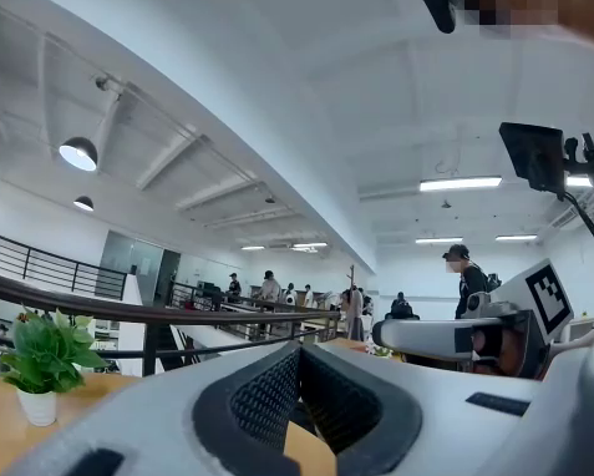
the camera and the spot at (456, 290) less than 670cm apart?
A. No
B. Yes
B
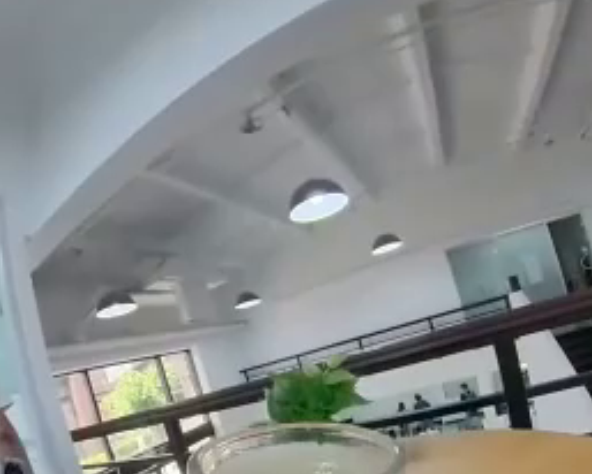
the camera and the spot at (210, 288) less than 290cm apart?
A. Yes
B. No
B
